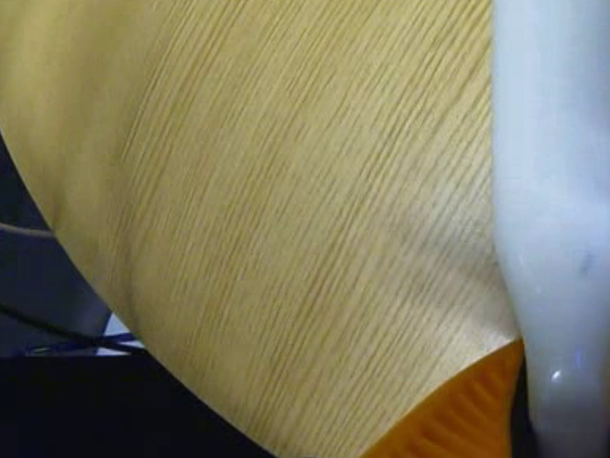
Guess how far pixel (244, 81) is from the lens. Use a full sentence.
The range from the camera to pixel (244, 81) is 0.191 m.
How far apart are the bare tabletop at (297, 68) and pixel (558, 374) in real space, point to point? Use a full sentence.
Going straight from the bare tabletop at (297, 68) to pixel (558, 374) covers 0.140 m.
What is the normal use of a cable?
A cable is normally used to carry electrical power or data between devices.
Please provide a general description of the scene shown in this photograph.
The photograph shows a close view of a light wood-grain surface with a curved edge. A smooth white part and a ribbed orange piece enter the view at the right and bottom right. Beyond the curved edge, the background is dark, with some cables visible.
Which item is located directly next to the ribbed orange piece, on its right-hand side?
The lower end of the smooth white part, with a dark gap beside it, is next to the orange piece on its right.
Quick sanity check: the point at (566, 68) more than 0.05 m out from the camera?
Yes.
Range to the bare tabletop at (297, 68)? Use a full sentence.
The bare tabletop at (297, 68) sits 0.177 m from the camera.
